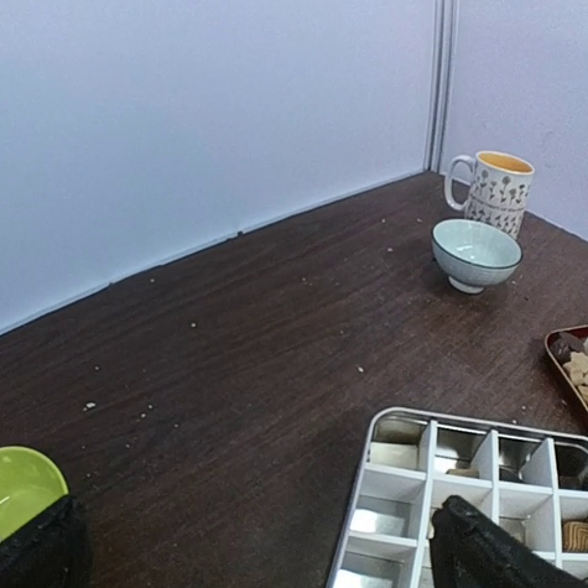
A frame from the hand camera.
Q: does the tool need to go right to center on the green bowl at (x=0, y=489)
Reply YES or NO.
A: NO
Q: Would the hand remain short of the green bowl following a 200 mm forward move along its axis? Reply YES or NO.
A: NO
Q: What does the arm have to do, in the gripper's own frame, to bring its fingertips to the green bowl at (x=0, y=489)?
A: left 200 mm / down 147 mm / forward 114 mm
